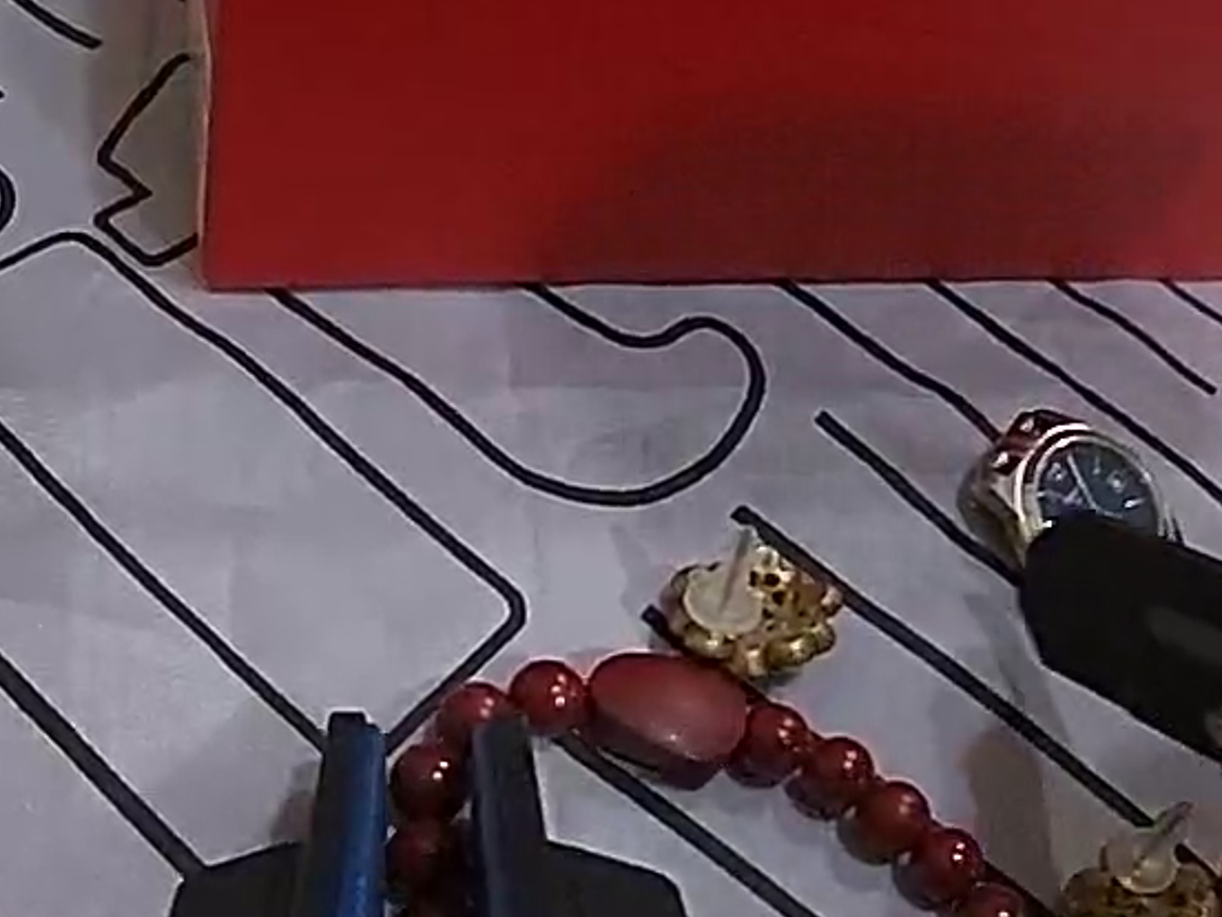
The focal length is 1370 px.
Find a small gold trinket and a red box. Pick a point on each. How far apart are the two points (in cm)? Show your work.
Small gold trinket: pixel (760, 614), depth ~ 14.1 cm
Red box: pixel (638, 3), depth ~ 14.1 cm
Difference across the image ~ 6.7 cm
Depth difference = 14.1 - 14.1 = 0.0 cm
Straight-line distance = sqrt(difference across the image**2 + depth difference**2) = sqrt(6.7**2 + 0.0**2) = 6.7 cm
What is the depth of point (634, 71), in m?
0.149
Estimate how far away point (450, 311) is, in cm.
17.0
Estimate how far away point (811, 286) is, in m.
0.182
